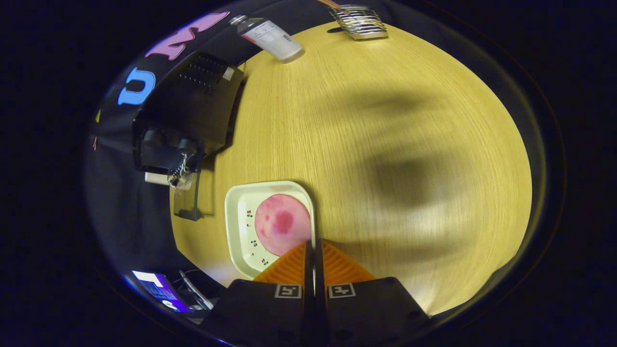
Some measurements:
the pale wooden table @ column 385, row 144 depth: 12.6 centimetres
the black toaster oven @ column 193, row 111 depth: 16.9 centimetres
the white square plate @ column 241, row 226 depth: 20.7 centimetres
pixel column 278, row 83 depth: 21.5 centimetres
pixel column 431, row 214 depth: 10.0 centimetres
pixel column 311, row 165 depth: 16.7 centimetres
